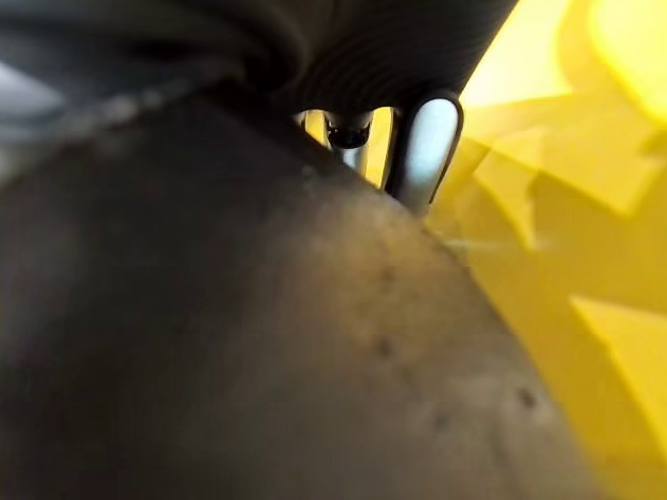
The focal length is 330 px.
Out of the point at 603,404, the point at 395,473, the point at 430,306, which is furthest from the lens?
the point at 603,404

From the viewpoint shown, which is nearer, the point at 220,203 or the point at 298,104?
the point at 220,203

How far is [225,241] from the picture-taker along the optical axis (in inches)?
1.92

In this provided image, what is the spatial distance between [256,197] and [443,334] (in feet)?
0.131

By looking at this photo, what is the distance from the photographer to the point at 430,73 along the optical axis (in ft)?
0.239

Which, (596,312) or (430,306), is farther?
(596,312)

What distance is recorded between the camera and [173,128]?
0.169 feet

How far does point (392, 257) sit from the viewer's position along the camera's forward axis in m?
0.065

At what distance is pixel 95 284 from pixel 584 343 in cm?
11.7

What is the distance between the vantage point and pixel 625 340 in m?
0.091

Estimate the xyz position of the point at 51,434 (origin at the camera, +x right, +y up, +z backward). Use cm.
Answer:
(-2.7, -1.8, -3.0)

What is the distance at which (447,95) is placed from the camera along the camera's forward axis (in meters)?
0.078

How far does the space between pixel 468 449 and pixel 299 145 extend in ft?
0.192

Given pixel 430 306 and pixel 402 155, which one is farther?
pixel 402 155

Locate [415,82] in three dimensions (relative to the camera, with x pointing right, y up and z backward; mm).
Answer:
(18, 36, -75)

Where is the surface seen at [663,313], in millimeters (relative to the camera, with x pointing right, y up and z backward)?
(84, -16, -88)

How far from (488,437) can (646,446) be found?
55mm

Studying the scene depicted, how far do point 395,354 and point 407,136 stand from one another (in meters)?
0.055

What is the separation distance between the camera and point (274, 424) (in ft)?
0.125

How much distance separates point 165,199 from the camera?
47mm

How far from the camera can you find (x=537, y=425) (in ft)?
0.181

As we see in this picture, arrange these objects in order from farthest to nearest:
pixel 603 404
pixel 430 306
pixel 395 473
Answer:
pixel 603 404 > pixel 430 306 > pixel 395 473
